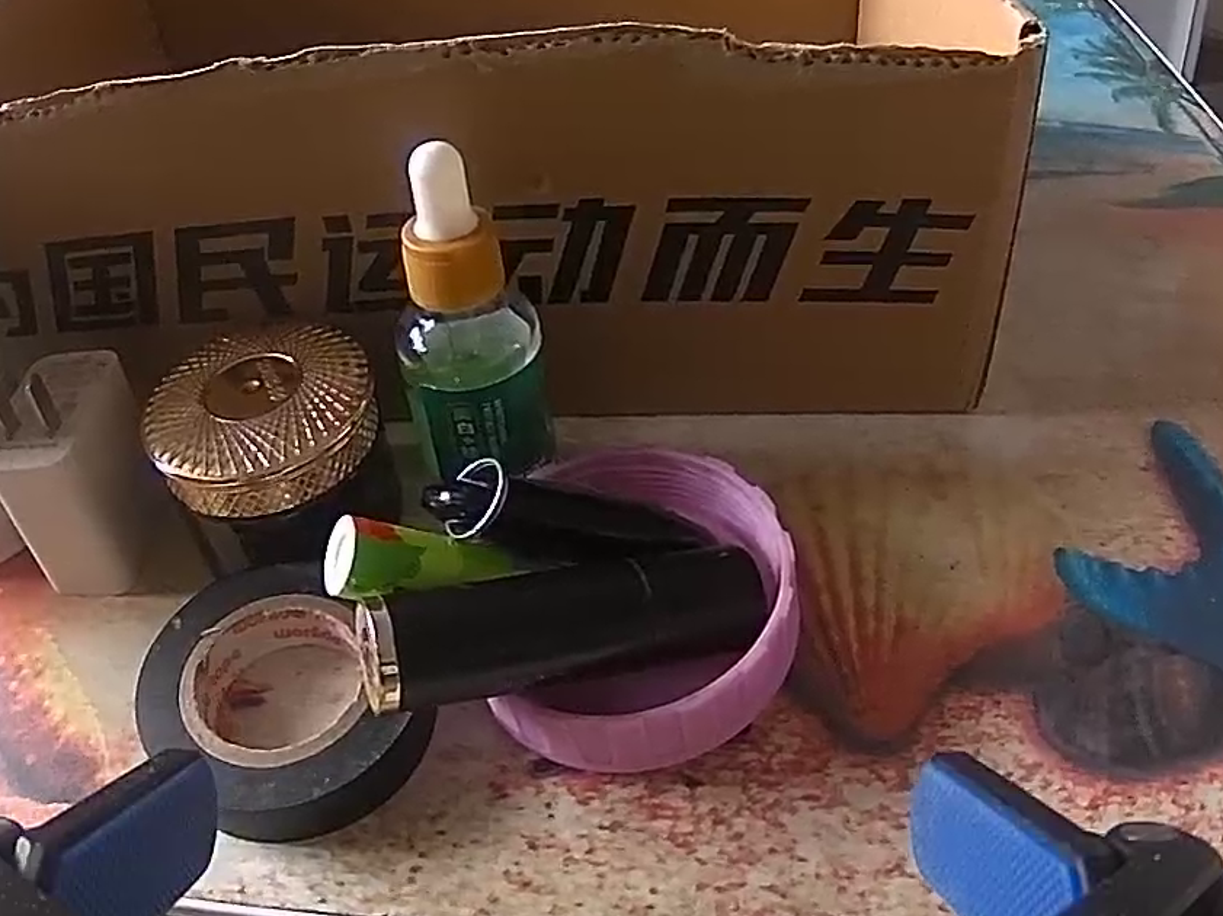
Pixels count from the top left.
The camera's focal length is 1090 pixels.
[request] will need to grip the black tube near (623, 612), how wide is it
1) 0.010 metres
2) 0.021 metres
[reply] 2
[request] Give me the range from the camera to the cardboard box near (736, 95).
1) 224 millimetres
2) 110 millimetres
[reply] 1
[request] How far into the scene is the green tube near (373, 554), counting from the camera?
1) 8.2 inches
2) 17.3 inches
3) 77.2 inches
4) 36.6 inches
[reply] 1
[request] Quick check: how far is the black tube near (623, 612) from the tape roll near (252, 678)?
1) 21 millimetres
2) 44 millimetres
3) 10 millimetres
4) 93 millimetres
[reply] 4
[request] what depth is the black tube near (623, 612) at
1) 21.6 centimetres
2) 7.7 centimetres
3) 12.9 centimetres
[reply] 1
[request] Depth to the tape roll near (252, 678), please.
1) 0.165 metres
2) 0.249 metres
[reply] 2
